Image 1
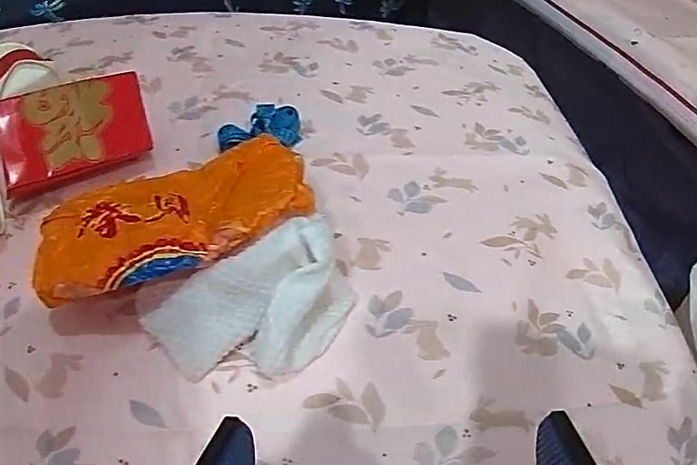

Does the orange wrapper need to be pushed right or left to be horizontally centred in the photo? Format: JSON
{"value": "right"}
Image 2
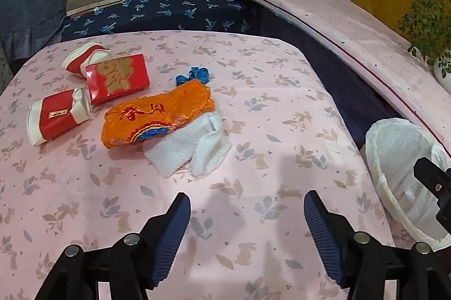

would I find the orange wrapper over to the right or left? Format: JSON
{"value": "left"}
